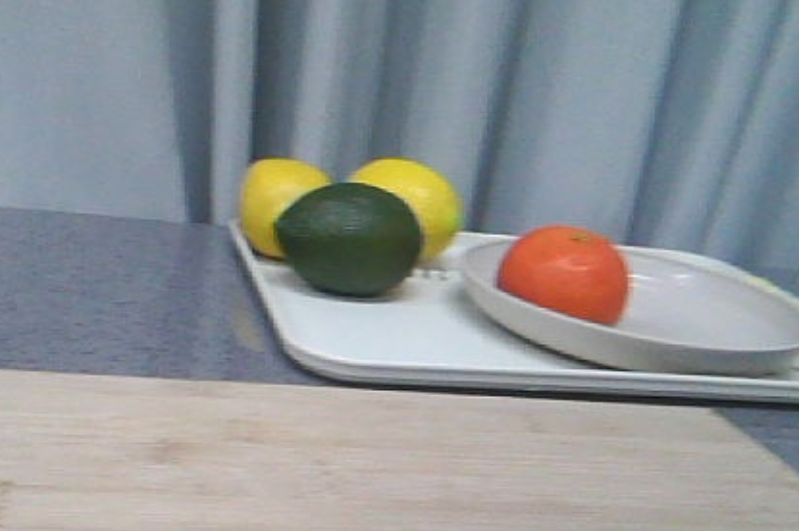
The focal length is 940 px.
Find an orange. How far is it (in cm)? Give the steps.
Location: (563, 268)
Endpoints: (509, 249), (628, 289)
Span in the image = √((628 − 509)² + (289 − 249)²) = 126 px
Actual span ≈ 6.6 cm
Depth = focal length × actual span ÷ span in the image = 940 × 6.6 ÷ 126 = 49.2 cm
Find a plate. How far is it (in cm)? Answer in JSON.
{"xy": [695, 316], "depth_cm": 60.9}
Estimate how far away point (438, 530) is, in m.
0.31
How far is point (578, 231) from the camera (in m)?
0.52
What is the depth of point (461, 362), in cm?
48.2
